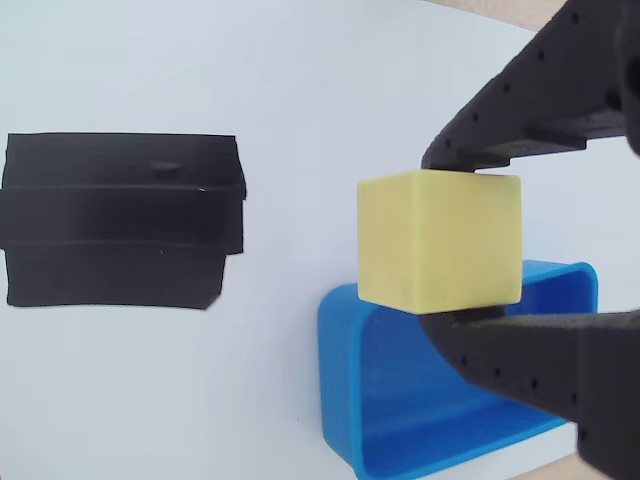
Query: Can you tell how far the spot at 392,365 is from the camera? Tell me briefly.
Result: 39.7 cm, roughly.
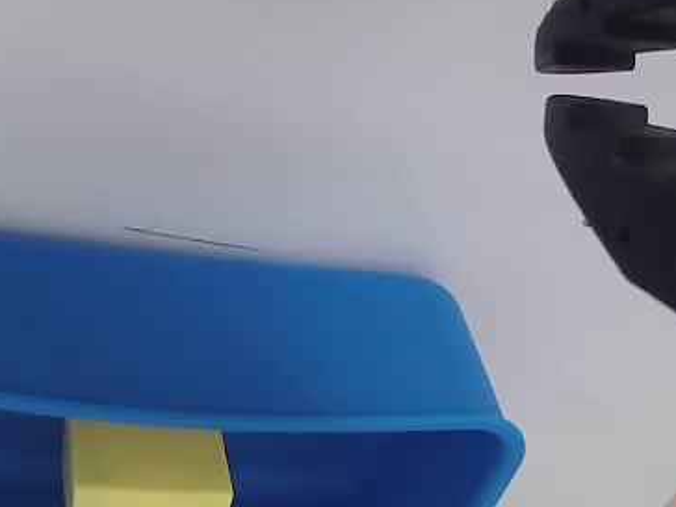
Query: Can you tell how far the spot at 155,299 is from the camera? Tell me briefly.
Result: 28.1 cm, roughly.
